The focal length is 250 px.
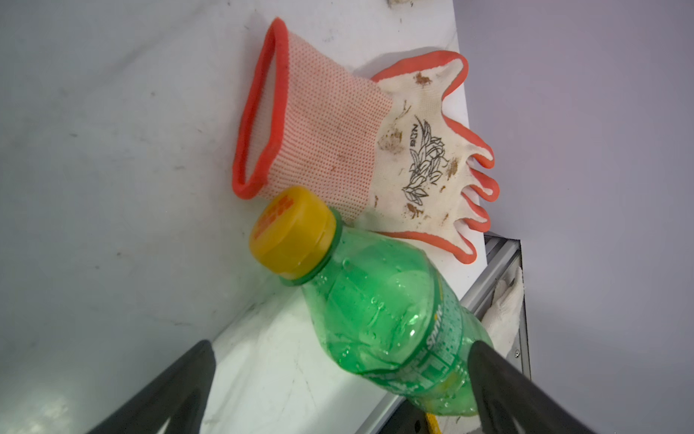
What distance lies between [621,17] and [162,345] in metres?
0.338

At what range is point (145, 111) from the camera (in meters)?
0.087

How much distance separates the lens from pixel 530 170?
268 mm

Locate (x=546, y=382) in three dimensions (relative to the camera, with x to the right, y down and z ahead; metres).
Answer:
(0.290, 0.225, 0.377)

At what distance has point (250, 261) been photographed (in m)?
0.116

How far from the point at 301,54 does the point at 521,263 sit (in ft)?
1.111

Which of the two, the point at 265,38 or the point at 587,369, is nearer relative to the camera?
the point at 265,38

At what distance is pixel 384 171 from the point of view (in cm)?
14.2

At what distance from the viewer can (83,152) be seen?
0.079 meters

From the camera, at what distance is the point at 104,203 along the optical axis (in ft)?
0.274

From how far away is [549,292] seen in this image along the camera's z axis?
1.023 feet

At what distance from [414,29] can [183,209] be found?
17.3 centimetres

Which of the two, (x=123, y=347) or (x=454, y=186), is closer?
(x=123, y=347)

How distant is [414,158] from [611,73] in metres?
0.187

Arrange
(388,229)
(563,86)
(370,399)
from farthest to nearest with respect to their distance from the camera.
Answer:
(563,86) → (370,399) → (388,229)

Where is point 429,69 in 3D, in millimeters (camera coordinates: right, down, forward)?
(51, -86, 155)

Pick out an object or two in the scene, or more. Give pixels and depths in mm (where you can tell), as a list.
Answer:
- yellow cap (292, 229): 82 mm
- green-tinted plastic bottle (395, 325)
- white knit glove (399, 146): 150 mm

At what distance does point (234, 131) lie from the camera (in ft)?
0.348
